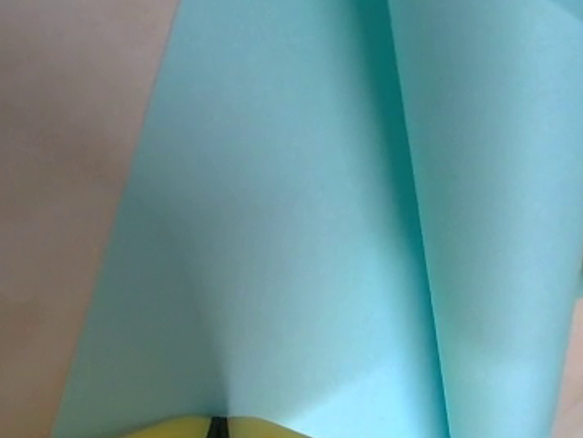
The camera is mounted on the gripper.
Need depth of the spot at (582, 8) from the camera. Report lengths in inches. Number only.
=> 3.9
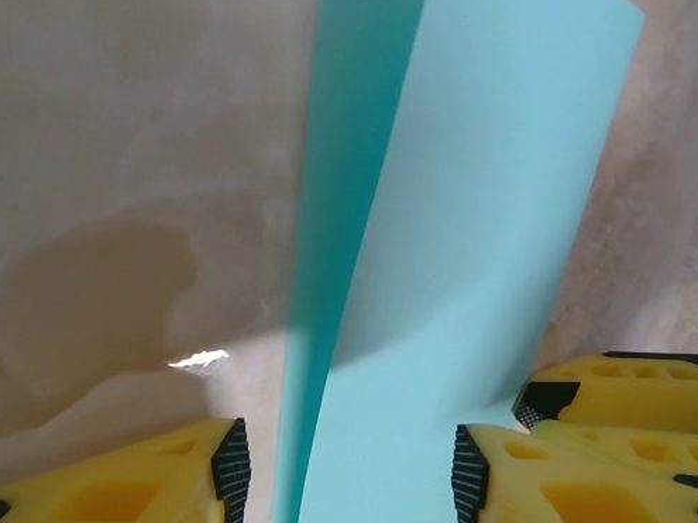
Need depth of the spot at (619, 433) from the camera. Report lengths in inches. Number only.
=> 5.7
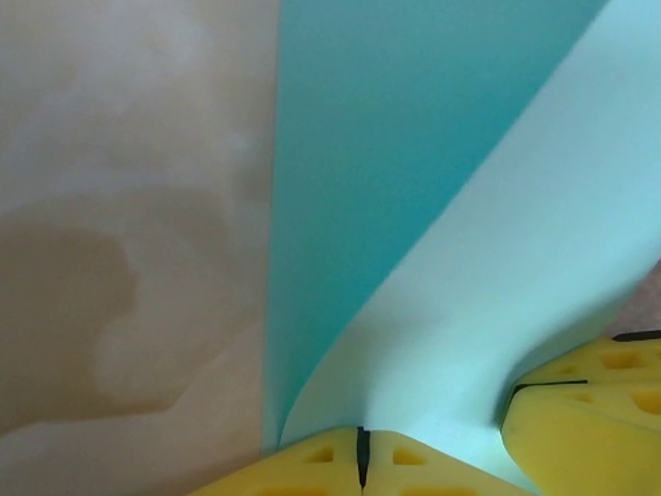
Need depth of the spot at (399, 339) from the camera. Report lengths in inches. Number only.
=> 3.7
